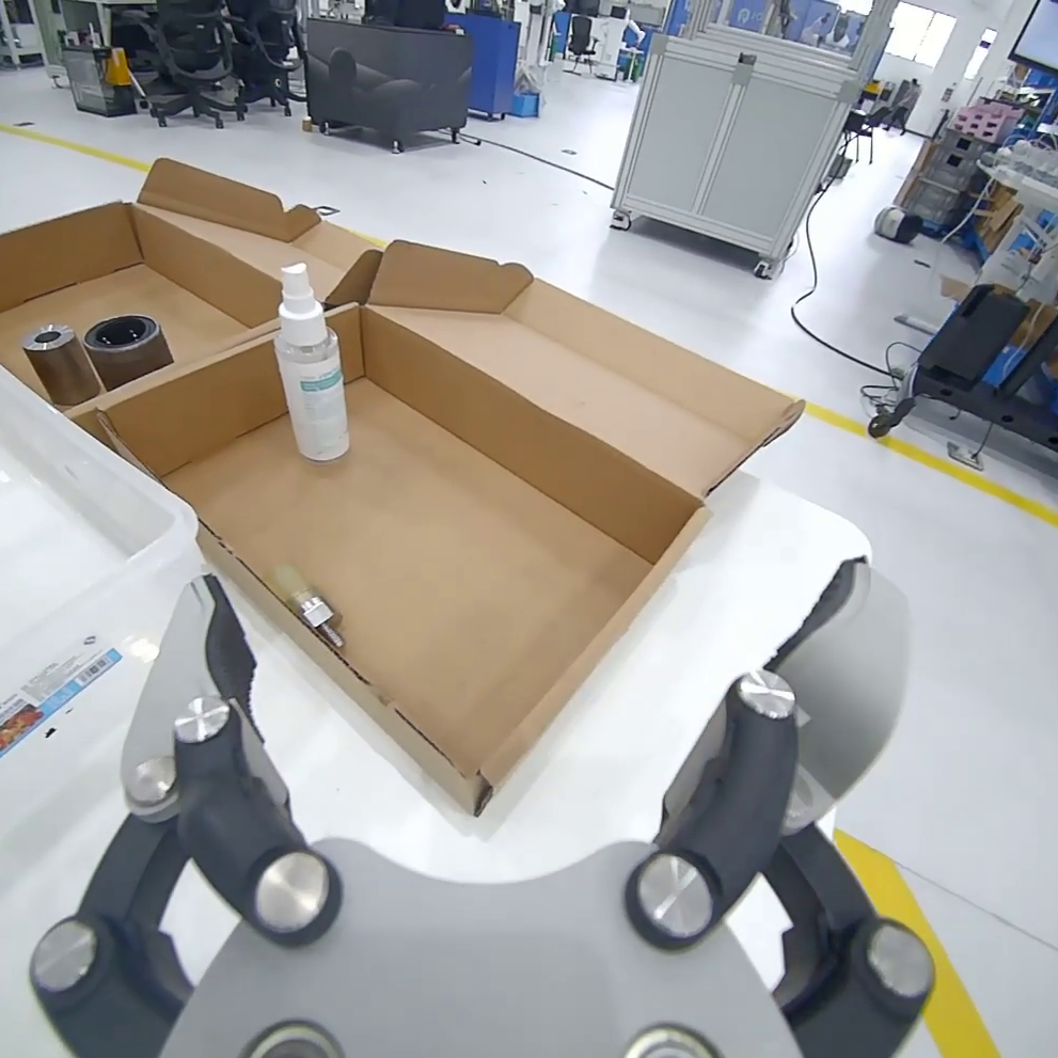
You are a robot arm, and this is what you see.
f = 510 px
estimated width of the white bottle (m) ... 0.04
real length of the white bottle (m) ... 0.14
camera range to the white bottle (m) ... 0.32
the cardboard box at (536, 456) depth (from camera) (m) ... 0.39
